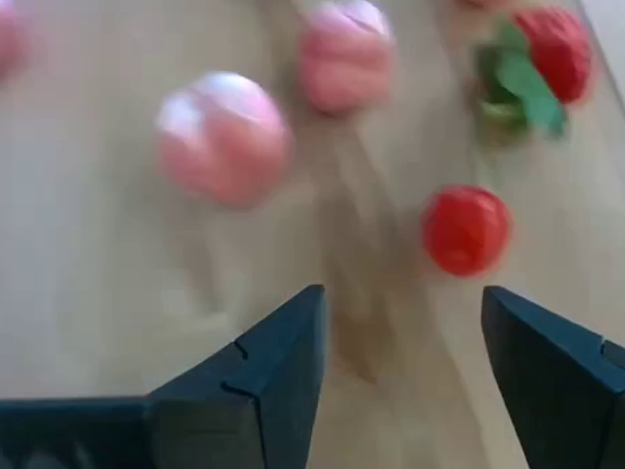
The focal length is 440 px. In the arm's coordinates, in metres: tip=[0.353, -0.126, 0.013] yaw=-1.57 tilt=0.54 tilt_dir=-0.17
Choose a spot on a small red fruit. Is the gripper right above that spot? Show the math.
Small red fruit: pixel (465, 230)
Spot straight below the gripper: (403, 303)
Error right in the image ≈ 0.014 m
Error up in the image ≈ 0.019 m
Image right, in the arm's axes = (cos(yaw), sin(yaw)) = (cos(-1.57), sin(-1.57)) = (0.001, -1.000)
Image up, in the arm's axes = (-sin(yaw), cos(yaw)) = (1.000, 0.001)
Move = error right × image right + error up × image up = 0.014 × (0.001, -1.000) + 0.019 × (1.000, 0.001) = (0.019, -0.014) m
Target = tip + move = (0.353, -0.126) + (0.019, -0.014) = (0.372, -0.140) m
Length of the move = √(0.019² + (-0.014)²) = 0.024 m
Lined up (within 0.02 m)? 0.024 ≥ 0.02, so no
